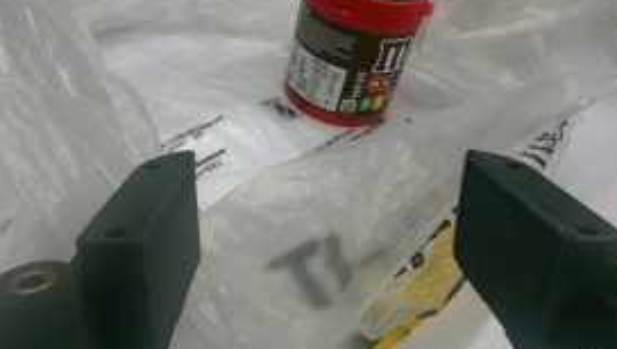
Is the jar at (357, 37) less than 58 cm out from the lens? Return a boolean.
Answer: True
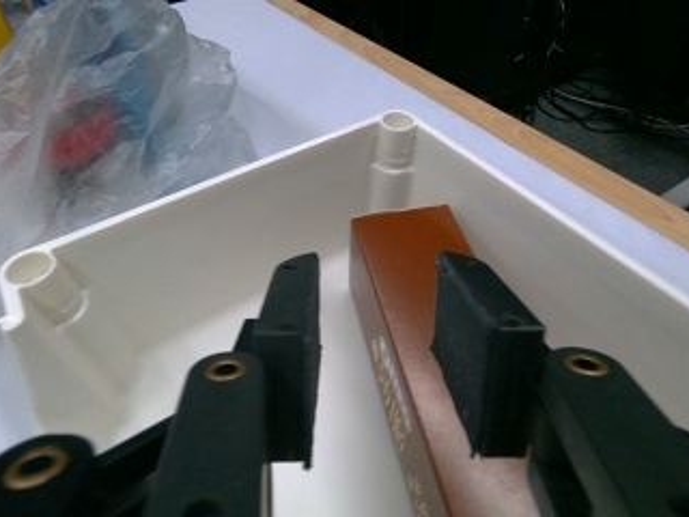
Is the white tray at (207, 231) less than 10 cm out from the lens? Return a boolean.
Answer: False
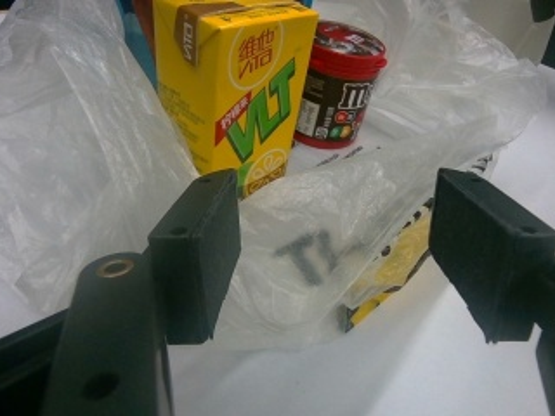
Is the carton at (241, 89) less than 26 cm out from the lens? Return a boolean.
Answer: True
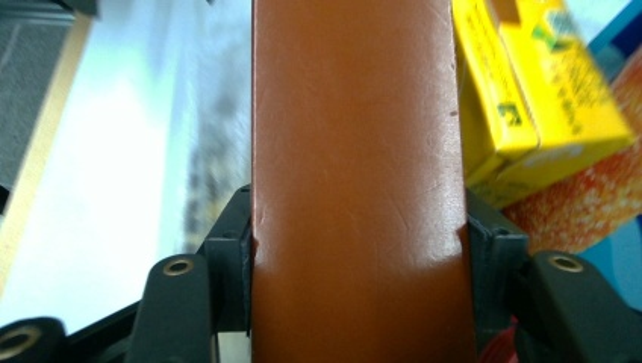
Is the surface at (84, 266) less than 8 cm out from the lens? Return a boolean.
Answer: False
